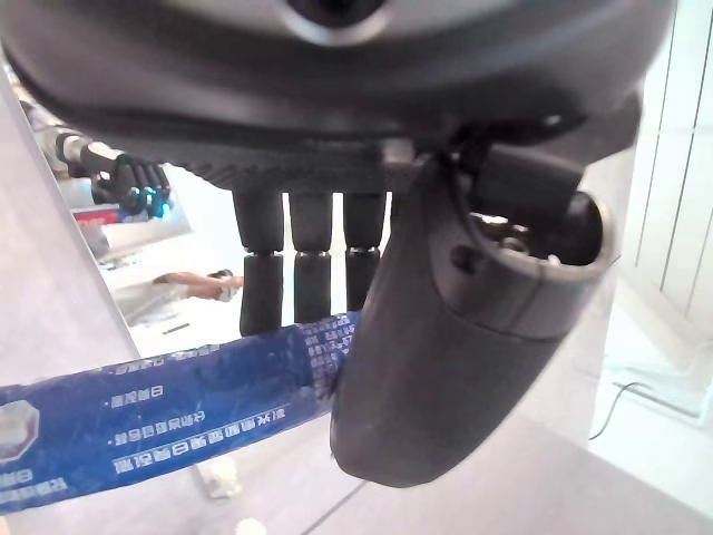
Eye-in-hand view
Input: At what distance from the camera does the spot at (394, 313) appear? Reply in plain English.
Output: The spot at (394, 313) has a depth from the camera of 0.064 m.
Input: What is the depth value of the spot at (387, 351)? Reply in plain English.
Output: The z-distance from the camera to the spot at (387, 351) is 0.068 m.
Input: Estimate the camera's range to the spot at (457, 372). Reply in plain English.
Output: The spot at (457, 372) lies at roughly 0.064 m from the camera.
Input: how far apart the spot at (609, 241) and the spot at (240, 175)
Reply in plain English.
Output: Taking depth into account, the spot at (609, 241) and the spot at (240, 175) are 0.071 m apart.
